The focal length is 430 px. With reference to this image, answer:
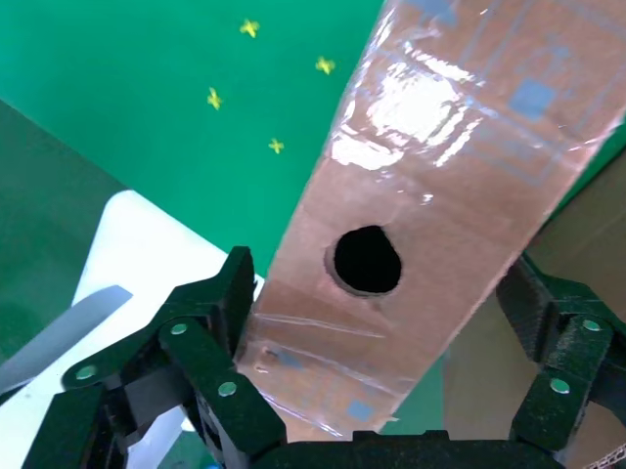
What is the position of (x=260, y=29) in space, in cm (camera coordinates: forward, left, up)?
(32.5, 3.9, 15.4)

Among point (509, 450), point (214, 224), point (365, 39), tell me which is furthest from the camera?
point (214, 224)

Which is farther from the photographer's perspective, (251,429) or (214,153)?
(214,153)

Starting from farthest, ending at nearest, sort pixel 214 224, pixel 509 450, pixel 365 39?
pixel 214 224 > pixel 365 39 > pixel 509 450

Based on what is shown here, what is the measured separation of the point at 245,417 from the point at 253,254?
13.83 inches

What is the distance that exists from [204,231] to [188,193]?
0.132ft

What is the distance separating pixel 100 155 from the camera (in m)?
0.431

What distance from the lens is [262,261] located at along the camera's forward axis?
1.407ft

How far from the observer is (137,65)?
0.373m

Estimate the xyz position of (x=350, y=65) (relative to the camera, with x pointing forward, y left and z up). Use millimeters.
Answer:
(317, -29, 126)

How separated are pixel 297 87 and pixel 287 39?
0.035m

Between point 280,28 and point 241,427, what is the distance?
1.007 feet

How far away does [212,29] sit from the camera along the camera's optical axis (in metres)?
0.337

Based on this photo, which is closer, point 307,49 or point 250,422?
point 250,422

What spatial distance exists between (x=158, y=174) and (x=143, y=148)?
1.07 inches

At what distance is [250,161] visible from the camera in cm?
38.1

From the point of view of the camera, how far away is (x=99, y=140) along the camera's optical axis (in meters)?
0.423

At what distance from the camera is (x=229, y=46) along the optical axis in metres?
0.339

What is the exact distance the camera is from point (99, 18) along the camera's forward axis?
36.4 centimetres

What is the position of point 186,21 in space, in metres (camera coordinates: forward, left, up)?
(0.341, 0.098, 0.166)

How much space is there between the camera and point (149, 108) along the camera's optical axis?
38.9cm

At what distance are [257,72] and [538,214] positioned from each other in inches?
11.42

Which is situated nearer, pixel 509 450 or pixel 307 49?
pixel 509 450
